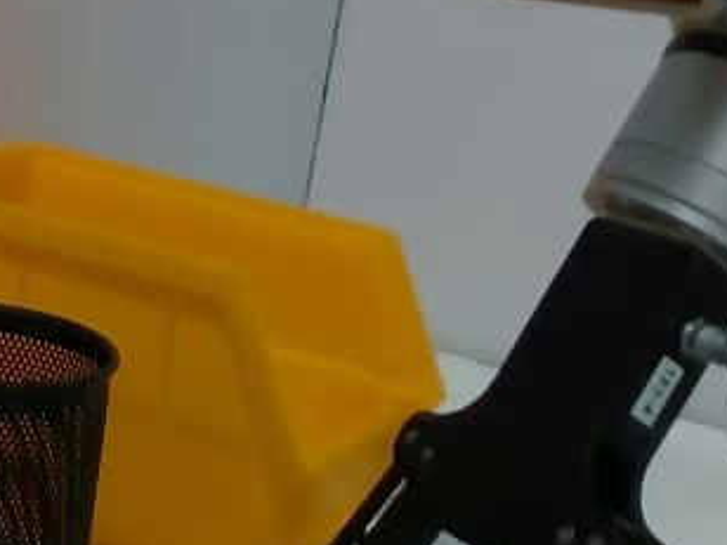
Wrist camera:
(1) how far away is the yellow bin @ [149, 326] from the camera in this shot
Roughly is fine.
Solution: Roughly 49 centimetres.
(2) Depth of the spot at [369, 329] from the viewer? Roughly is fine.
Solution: Roughly 59 centimetres.
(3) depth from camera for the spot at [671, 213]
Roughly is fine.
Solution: Roughly 36 centimetres.
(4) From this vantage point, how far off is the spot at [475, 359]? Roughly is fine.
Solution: Roughly 92 centimetres.
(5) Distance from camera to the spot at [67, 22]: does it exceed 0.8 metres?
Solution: Nope.
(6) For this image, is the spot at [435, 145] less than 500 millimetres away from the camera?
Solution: Nope.
